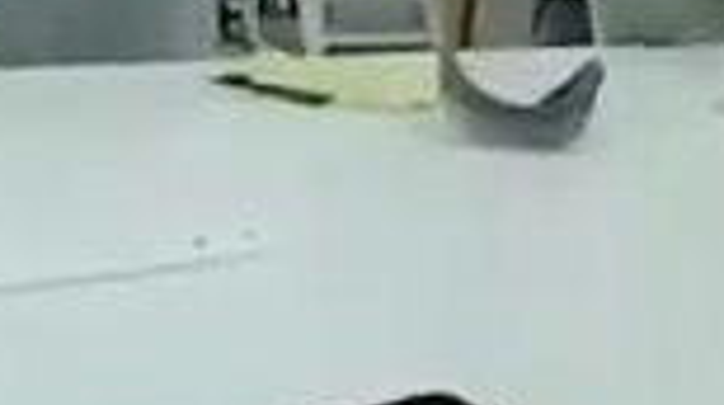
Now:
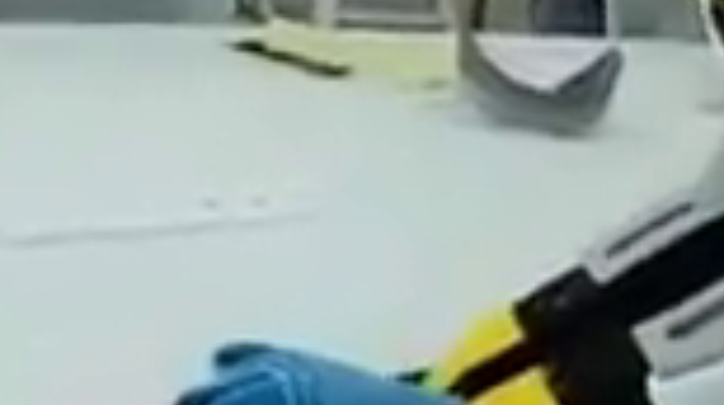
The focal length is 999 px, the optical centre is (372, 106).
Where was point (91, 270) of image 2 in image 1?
[84, 314]
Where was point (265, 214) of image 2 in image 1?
[254, 247]
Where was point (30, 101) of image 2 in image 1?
[19, 147]
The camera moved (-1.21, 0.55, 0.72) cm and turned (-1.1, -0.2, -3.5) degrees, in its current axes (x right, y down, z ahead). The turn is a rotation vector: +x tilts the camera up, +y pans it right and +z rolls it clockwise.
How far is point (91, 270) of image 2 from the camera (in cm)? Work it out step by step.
Match in image 1: (84, 314)
Lens distortion: too large to triangulate
Depth by eye ~ 55.1 cm
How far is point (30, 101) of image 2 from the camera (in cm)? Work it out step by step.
Match in image 1: (19, 147)
Lens distortion: too large to triangulate
Depth by eye ~ 84.7 cm
